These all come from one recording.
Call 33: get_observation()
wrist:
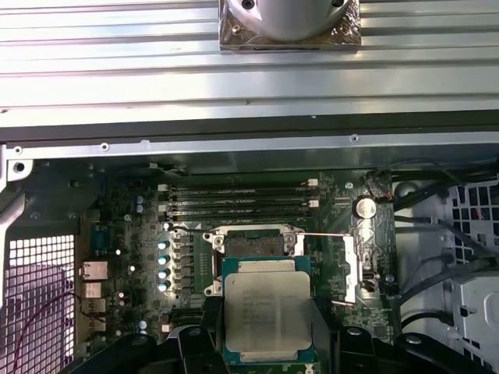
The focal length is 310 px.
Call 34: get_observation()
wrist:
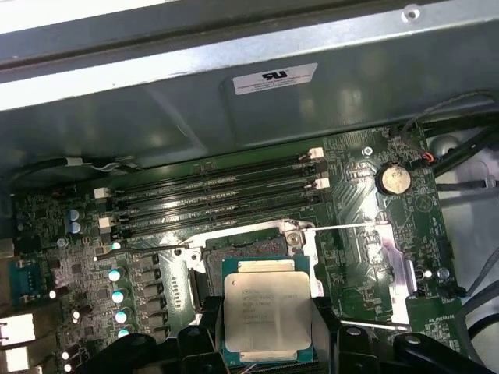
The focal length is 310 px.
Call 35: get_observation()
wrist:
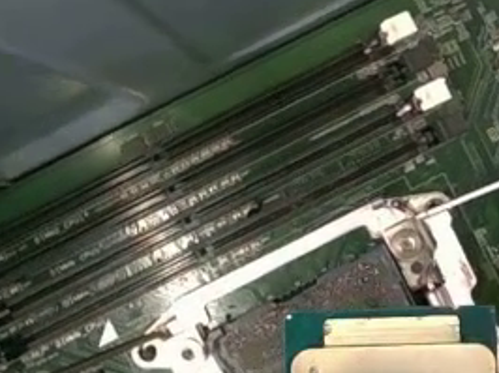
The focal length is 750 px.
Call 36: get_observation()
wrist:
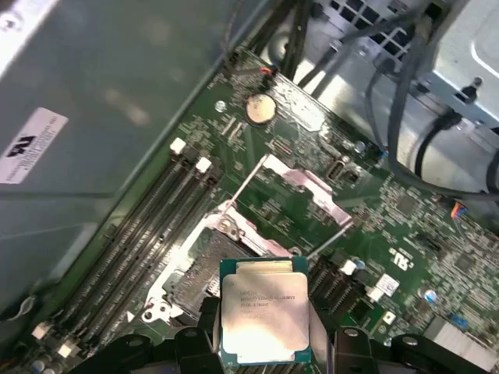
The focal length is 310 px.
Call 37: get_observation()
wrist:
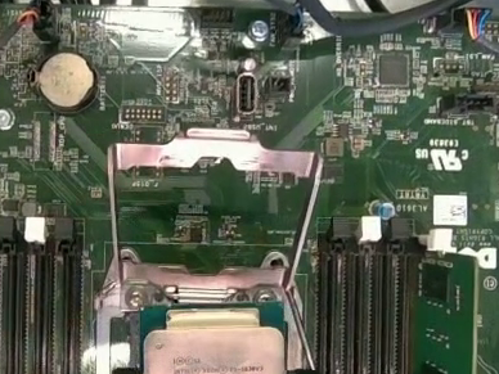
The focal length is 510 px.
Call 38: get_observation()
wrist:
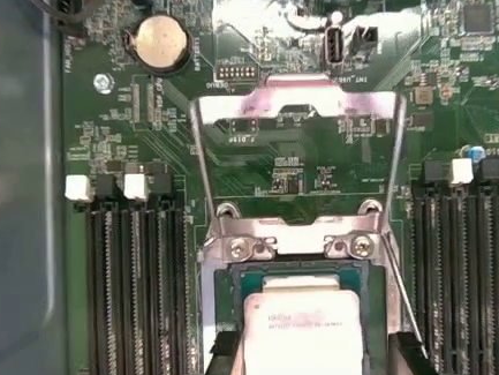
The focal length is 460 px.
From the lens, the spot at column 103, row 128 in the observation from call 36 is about 14 cm away.
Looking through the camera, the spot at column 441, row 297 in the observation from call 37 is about 18 cm away.
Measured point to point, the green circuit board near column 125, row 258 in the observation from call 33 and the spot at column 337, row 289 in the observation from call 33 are 22 cm apart.
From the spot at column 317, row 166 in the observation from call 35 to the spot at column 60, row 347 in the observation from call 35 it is 9 cm.
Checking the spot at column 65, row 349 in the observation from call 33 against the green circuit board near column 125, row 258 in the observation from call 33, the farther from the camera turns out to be the green circuit board near column 125, row 258 in the observation from call 33.
